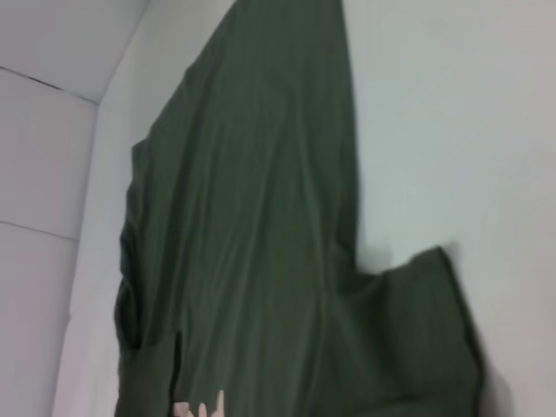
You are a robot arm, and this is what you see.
- Figure out the depth difference between point <99, 204> and the closer point <387, 401>
Use centimeters. Roughly is fine. Answer in JSON.
- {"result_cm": 79}
- What's the depth of point <439, 303> in this frame? Use centimeters. Roughly is fine. Answer in JSON.
- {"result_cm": 27}
- Pick the farther one: point <315, 76> or point <72, 65>. Answer in JSON.
- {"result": "point <72, 65>"}
